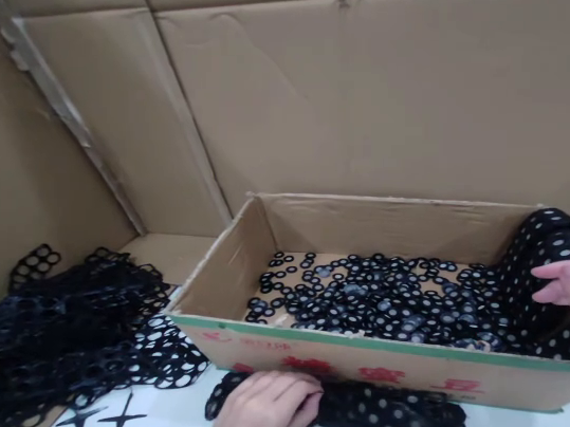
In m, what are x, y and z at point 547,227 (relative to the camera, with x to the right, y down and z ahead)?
(0.314, 0.020, 0.368)

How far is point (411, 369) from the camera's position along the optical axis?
0.272 metres

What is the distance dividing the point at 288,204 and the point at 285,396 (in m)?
0.348

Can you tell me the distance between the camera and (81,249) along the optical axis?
62.0cm

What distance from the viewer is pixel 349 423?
0.968ft

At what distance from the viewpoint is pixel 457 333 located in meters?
0.371

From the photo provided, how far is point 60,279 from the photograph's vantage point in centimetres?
55.9

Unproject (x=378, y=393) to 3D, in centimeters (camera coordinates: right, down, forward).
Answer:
(9.7, 25.0, 30.4)

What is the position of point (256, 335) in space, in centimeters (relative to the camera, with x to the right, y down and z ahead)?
(-2.7, 14.8, 29.1)

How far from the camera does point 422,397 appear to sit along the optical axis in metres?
0.304

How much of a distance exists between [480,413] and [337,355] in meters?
0.197

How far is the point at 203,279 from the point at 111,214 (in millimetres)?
379

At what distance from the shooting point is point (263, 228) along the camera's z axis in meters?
0.556

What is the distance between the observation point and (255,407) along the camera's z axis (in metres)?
0.251

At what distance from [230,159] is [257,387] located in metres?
0.426

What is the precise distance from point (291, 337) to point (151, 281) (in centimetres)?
38.8

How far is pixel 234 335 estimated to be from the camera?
310 millimetres
